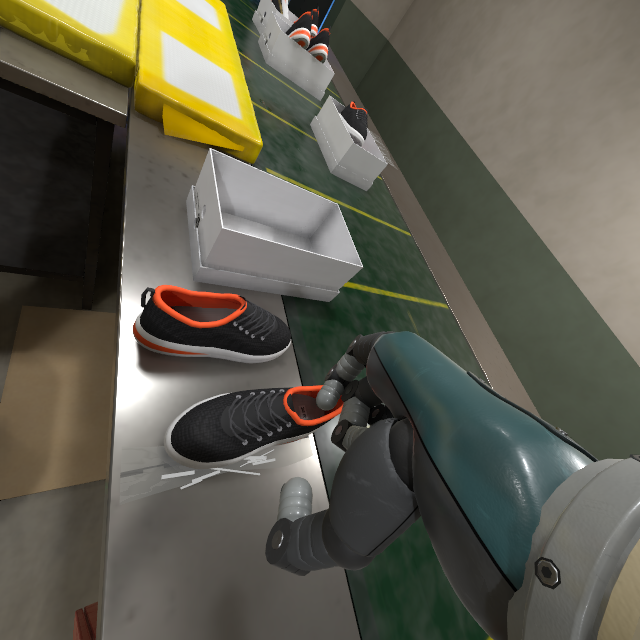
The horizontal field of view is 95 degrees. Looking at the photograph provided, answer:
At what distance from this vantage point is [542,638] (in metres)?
0.046

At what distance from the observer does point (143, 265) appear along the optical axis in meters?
0.422

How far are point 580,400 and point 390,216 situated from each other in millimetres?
2671

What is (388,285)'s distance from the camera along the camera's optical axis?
0.833 metres

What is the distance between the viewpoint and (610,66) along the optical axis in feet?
8.445

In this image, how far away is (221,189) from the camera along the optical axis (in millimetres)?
527

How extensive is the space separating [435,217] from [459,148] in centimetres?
83.7

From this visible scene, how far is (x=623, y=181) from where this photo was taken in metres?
2.448

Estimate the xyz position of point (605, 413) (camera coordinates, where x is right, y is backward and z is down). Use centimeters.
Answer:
(234.7, -241.1, 76.9)

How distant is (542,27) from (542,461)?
478.9 cm

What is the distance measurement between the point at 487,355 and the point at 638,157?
285.6 cm

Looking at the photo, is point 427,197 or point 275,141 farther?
point 427,197

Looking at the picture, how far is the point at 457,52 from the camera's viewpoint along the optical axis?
3739 millimetres

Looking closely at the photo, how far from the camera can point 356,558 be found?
0.333ft

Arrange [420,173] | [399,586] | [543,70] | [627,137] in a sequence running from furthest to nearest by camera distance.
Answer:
1. [420,173]
2. [543,70]
3. [627,137]
4. [399,586]

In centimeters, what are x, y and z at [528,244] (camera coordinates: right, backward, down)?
(209.2, -294.2, -75.8)

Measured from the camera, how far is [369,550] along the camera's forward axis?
0.321 feet

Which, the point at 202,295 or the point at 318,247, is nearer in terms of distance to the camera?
the point at 202,295

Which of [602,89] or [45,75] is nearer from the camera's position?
[45,75]

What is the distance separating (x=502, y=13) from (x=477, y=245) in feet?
8.732

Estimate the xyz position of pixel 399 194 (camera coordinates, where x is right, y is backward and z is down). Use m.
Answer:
(0.361, -1.332, -0.570)

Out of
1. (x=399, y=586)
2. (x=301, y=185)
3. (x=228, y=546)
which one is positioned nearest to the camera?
(x=228, y=546)

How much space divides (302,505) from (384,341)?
0.281ft
